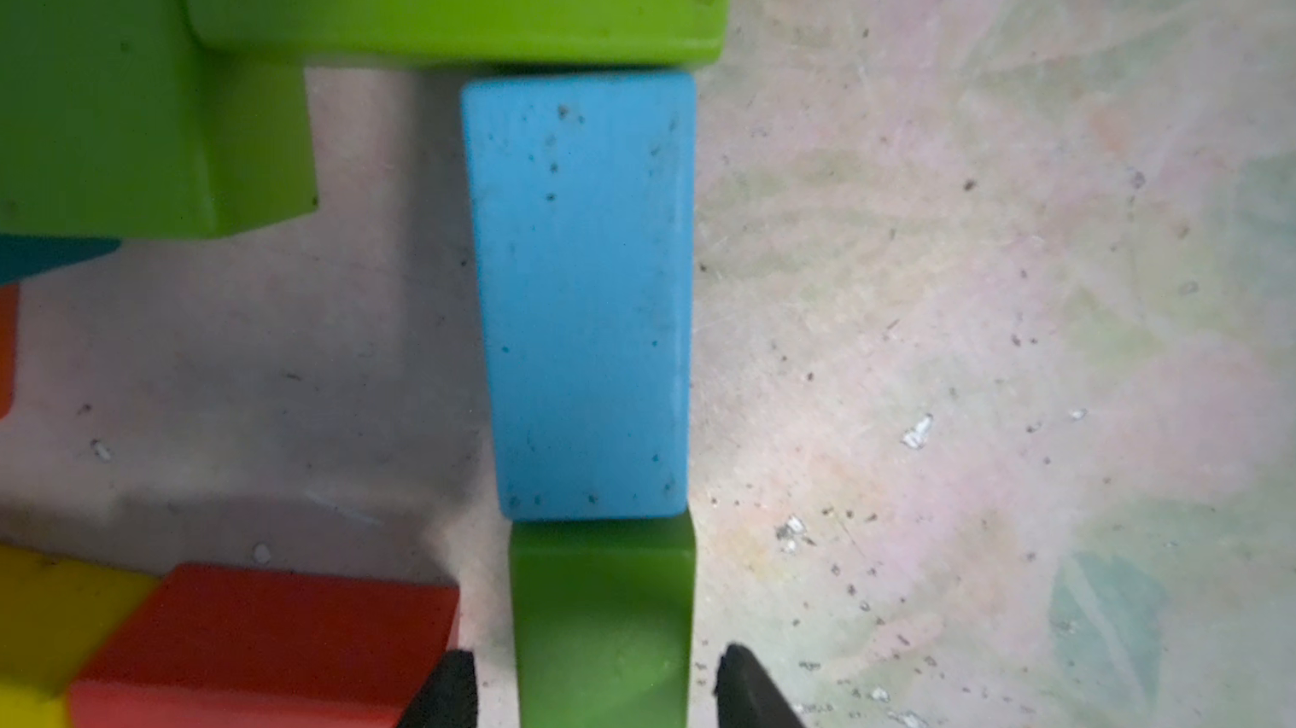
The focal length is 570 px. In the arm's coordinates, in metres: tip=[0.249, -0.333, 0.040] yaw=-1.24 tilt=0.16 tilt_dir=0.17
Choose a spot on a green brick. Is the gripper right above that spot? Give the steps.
Green brick: pixel (601, 658)
Where the gripper would land: (598, 644)
Offset right in the image ≈ 0.001 m
Offset up in the image ≈ 0.002 m
Image right, in the arm's axes = (cos(yaw), sin(yaw)) = (cos(-1.24), sin(-1.24)) = (0.325, -0.946)
Image up, in the arm's axes = (-sin(yaw), cos(yaw)) = (0.946, 0.325)
Move = offset right × image right + offset up × image up = 0.001 × (0.325, -0.946) + 0.002 × (0.946, 0.325) = (0.002, 0.000) m
Goal = tip + move = (0.249, -0.333) + (0.002, 0.000) = (0.251, -0.333) m
Length of the move = √(0.002² + 0.000²) = 0.002 m
Lined up (within 0.02 m)? 0.002 < 0.02, so yes
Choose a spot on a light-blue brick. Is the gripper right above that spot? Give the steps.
Light-blue brick: pixel (584, 295)
Where the gripper would land: (598, 644)
Offset right in the image ≈ -0.001 m
Offset up in the image ≈ 0.058 m
Image right, in the arm's axes = (cos(yaw), sin(yaw)) = (cos(-1.24), sin(-1.24)) = (0.325, -0.946)
Image up, in the arm's axes = (-sin(yaw), cos(yaw)) = (0.946, 0.325)
Move = offset right × image right + offset up × image up = -0.001 × (0.325, -0.946) + 0.058 × (0.946, 0.325) = (0.055, 0.020) m
Goal = tip + move = (0.249, -0.333) + (0.055, 0.020) = (0.304, -0.313) m
Length of the move = √(0.055² + 0.020²) = 0.059 m
Lined up (within 0.02 m)? 0.059 ≥ 0.02, so no
